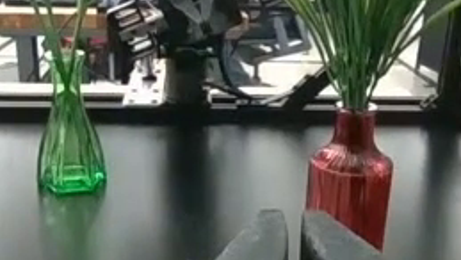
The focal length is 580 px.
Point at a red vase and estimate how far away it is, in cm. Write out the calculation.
Position in the image: (351, 168)
Edge pixels: (311, 171), (390, 180)
Span in pixels = √((390 - 311)² + (180 - 171)²) = 80 px
True span ≈ 5.6 cm
Distance from the camera = focal length × true span / span in pixels = 580 × 5.6 / 80 = 40.6 cm
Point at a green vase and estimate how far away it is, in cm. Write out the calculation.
Position in the image: (70, 162)
Edge pixels: (72, 77), (72, 193)
Span in pixels = 193 - 77 = 116 px
True span ≈ 10.9 cm
Distance from the camera = focal length × true span / span in pixels = 580 × 10.9 / 116 = 54.5 cm
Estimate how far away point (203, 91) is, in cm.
75.9
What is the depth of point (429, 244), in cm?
47.5
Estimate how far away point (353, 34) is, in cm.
37.4
